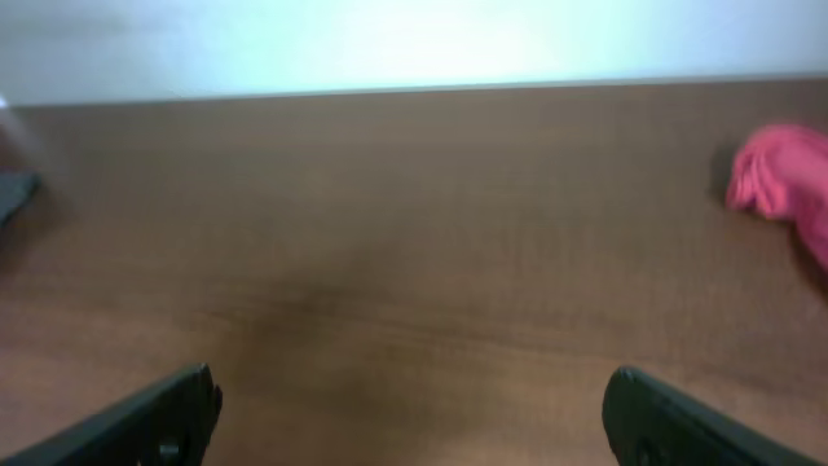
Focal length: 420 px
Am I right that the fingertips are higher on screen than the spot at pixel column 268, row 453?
Yes
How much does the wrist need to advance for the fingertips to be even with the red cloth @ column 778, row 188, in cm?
24.6 centimetres
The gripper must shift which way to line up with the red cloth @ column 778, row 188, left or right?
Right
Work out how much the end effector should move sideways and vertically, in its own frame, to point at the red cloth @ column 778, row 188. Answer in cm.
29.1 centimetres to the right, 3.5 centimetres down
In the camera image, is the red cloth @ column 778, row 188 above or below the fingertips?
Above
